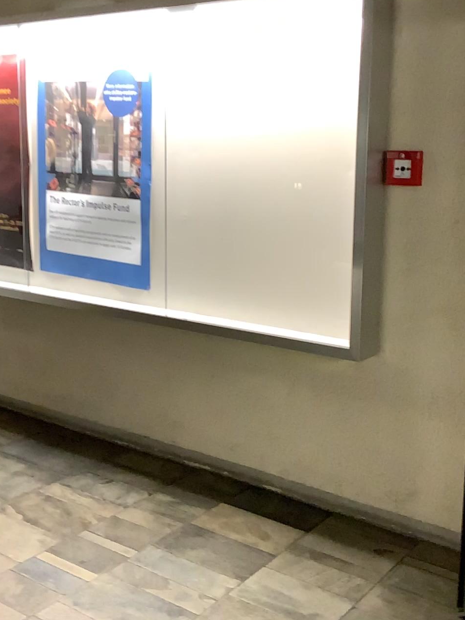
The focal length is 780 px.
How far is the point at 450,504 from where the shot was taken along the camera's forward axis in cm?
314

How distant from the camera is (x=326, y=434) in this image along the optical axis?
11.2ft

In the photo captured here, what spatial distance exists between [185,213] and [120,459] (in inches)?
51.8

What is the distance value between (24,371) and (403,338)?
95.9 inches

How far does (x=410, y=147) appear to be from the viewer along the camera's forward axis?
2979 mm

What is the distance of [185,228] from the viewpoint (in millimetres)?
3695

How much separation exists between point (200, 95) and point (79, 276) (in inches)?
48.3

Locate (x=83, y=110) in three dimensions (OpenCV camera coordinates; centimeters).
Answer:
(-76, -102, 398)

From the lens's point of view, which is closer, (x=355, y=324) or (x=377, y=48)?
(x=377, y=48)

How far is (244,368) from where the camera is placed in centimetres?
365

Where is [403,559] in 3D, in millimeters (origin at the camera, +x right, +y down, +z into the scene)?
(660, 961, 3039)

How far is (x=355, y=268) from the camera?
3131mm

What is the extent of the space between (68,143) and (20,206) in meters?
0.54

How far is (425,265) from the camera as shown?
3014mm

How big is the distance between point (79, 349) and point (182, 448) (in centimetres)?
85

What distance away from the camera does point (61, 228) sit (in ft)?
13.8

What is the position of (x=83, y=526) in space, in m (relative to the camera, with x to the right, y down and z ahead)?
(-0.62, 0.90, 3.34)

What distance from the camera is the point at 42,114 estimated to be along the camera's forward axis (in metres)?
4.16

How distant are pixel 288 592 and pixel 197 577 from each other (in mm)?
348
